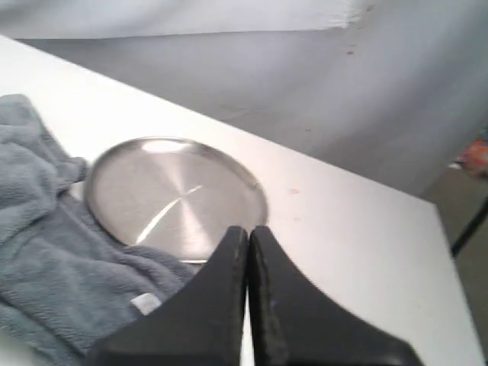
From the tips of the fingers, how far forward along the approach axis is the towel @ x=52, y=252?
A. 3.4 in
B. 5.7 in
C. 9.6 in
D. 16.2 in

C.

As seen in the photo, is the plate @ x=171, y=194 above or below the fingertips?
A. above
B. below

A.

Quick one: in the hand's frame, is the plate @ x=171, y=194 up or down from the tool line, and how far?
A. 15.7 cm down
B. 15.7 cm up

A.

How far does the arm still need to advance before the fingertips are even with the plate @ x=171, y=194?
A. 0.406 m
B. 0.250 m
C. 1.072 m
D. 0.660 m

A.

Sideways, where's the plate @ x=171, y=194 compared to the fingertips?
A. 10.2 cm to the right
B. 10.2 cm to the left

B.

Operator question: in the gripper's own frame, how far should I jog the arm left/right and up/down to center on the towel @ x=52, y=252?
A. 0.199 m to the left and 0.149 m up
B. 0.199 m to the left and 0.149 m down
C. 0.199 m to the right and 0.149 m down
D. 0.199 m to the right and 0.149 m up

B.

